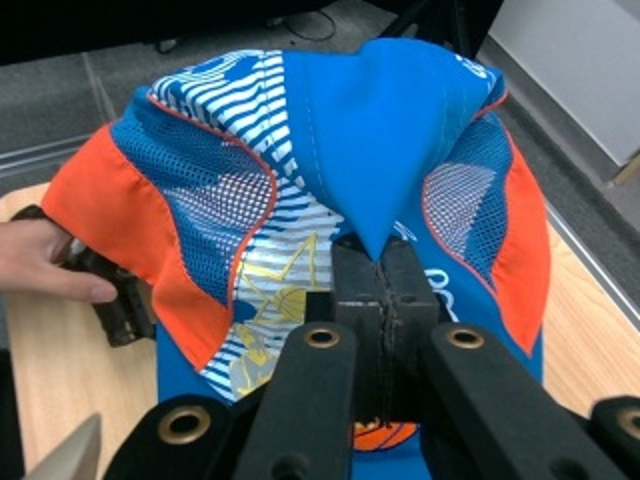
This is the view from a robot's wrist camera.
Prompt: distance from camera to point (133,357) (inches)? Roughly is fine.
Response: 16

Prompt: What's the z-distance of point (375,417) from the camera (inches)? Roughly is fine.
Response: 3

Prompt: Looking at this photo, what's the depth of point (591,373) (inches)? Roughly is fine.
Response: 17

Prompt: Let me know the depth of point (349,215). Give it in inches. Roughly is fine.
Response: 4

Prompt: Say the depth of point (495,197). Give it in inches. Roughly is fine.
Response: 6

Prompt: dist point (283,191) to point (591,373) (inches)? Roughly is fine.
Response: 18

